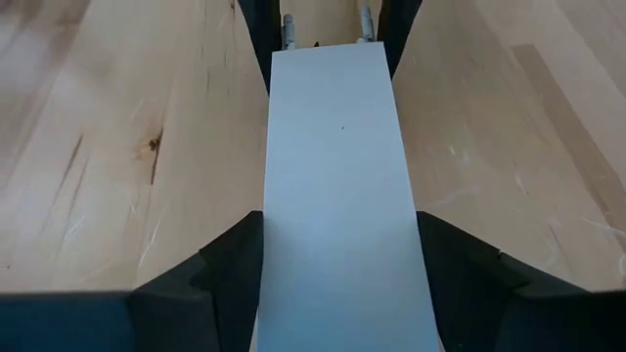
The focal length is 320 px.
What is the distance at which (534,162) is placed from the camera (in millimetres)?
156

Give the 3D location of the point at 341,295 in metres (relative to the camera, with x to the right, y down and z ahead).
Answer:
(0.008, 0.032, 0.087)

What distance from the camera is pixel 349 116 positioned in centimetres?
11.1

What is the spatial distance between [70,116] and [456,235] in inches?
9.04

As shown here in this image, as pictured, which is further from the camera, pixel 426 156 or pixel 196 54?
pixel 196 54

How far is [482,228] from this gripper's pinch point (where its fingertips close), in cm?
7.4

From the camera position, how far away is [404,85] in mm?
188

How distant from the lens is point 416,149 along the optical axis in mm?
166

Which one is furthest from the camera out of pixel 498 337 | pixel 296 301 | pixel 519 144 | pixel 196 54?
pixel 196 54

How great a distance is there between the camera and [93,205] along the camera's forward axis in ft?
0.547

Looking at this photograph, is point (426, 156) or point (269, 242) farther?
point (426, 156)

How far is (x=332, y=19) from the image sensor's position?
0.731ft

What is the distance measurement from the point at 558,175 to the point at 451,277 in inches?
4.44

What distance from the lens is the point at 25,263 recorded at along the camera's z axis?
15.4 cm

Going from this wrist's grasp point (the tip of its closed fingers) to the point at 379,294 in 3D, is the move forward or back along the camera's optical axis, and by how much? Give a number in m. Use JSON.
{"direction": "back", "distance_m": 0.023}

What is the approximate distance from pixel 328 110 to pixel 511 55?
0.488ft

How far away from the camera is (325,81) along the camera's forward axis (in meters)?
0.119

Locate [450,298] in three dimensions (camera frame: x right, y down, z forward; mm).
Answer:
(35, 31, 81)

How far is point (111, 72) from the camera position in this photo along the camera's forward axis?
8.52 inches

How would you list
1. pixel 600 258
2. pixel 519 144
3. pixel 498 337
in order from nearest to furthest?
pixel 498 337 < pixel 600 258 < pixel 519 144

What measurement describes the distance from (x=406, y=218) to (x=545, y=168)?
10.5 centimetres

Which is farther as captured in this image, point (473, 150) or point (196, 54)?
point (196, 54)

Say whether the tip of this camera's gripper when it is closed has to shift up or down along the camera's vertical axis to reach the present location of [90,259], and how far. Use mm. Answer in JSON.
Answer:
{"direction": "down", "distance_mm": 21}

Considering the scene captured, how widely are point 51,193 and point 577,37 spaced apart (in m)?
0.322

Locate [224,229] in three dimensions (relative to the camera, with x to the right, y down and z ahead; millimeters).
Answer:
(-42, 25, 153)

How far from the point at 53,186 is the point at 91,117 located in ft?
0.158

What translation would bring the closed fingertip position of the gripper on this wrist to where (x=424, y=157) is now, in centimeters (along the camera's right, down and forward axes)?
(4.7, -2.8, 5.3)
